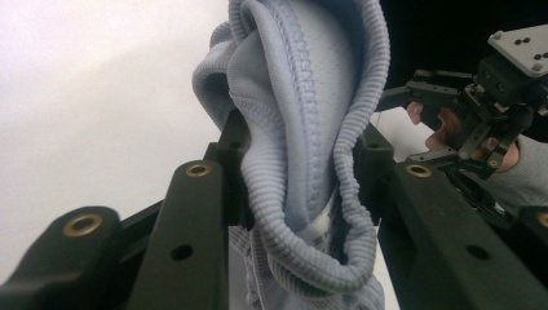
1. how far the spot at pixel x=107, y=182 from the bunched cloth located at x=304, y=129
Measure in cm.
15.7
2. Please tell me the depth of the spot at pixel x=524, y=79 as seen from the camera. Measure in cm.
22.4
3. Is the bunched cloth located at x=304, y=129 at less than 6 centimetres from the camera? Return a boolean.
false
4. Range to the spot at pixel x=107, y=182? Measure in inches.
7.3
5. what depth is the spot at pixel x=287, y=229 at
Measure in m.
0.079
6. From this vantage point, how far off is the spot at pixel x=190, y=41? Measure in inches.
11.7
